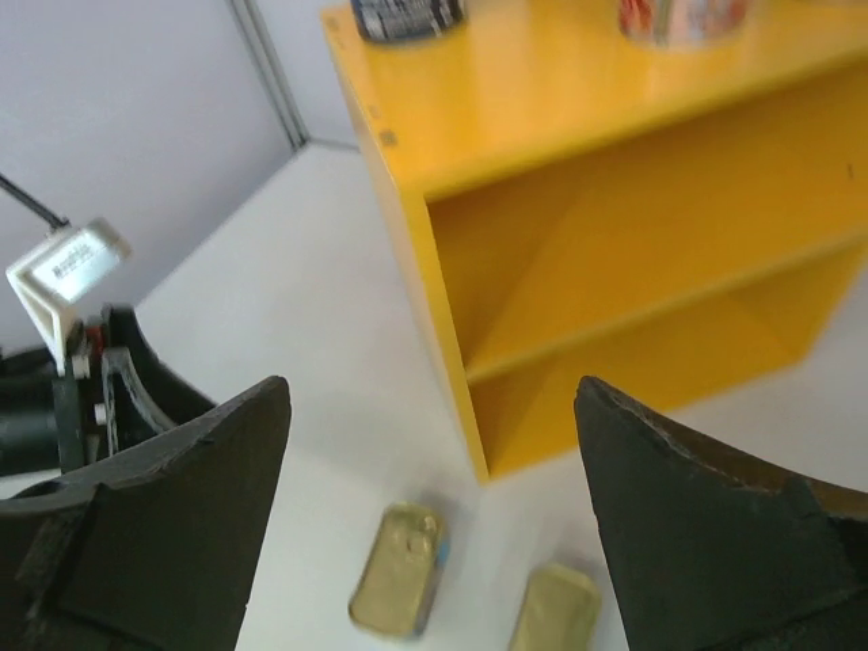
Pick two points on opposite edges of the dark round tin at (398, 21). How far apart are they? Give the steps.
True span ≈ 6.3 cm
Opposite edges: (357, 21), (460, 21)
Span in the image = 460 − 357 = 103 px
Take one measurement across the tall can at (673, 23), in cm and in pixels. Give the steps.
True span ≈ 6.0 cm
Opposite edges: (619, 23), (742, 23)
Span in the image = 742 − 619 = 123 px
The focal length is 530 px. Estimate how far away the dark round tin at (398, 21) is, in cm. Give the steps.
Depth = focal length × true span / span in the image = 530 × 6.3 / 103 = 32.4 cm
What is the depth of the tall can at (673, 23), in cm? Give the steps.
Depth = focal length × true span / span in the image = 530 × 6.0 / 123 = 25.9 cm
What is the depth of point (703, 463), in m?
0.086
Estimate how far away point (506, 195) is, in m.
0.467
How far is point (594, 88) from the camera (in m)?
0.258
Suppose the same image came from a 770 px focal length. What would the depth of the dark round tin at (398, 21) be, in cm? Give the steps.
Depth = focal length × true span / span in the image = 770 × 6.3 / 103 = 47.1 cm
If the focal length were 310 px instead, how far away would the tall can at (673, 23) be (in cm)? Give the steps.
Depth = focal length × true span / span in the image = 310 × 6.0 / 123 = 15.1 cm
